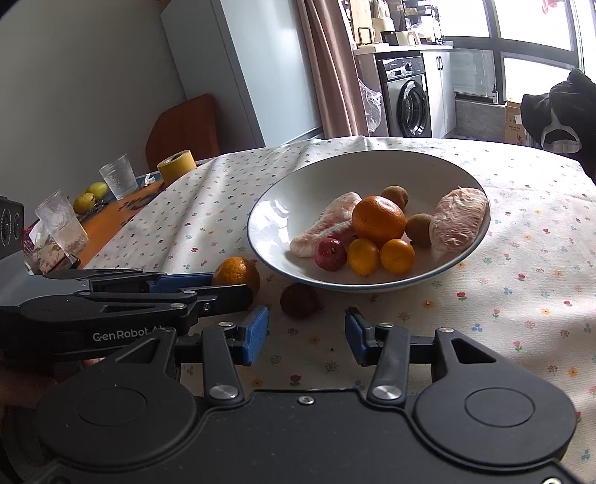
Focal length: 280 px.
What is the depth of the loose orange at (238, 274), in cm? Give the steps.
Physical size ≈ 3.3 cm
Opposite edges: (218, 267), (260, 282)
Apparent size = sqrt((260 - 218)^2 + (282 - 267)^2) = 45 px
Depth = focal length * physical size / apparent size = 280 * 3.3 / 45 = 20.5 cm
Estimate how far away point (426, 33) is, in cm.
179.5
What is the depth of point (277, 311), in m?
0.20
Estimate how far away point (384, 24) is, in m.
1.50
